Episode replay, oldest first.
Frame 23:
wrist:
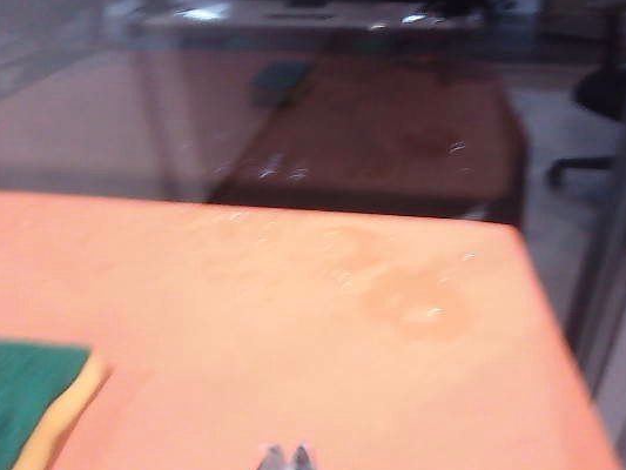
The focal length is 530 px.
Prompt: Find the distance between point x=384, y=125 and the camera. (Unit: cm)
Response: Approx. 68.5 cm.

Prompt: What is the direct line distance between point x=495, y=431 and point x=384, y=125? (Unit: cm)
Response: Approx. 46.3 cm.

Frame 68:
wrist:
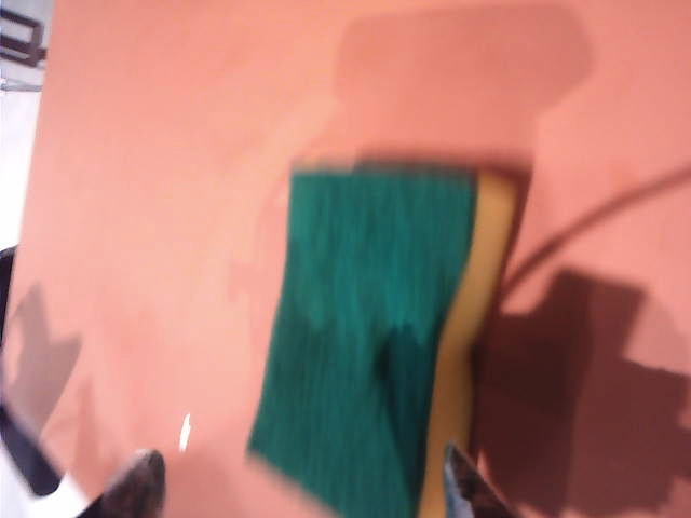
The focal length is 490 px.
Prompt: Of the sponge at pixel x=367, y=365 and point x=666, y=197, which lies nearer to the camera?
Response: Point x=666, y=197.

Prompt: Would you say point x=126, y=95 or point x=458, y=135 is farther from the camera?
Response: Point x=126, y=95.

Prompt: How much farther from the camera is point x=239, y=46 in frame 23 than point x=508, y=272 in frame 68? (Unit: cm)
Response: 88.2 cm.

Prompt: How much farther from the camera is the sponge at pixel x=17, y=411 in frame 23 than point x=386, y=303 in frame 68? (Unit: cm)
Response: 14.8 cm.

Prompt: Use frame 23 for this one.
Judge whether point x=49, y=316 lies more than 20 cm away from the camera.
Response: Yes.

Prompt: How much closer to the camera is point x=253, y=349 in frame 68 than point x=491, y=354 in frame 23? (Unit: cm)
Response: 12.1 cm.

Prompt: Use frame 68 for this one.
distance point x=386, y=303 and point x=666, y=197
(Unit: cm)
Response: Approx. 7.8 cm.

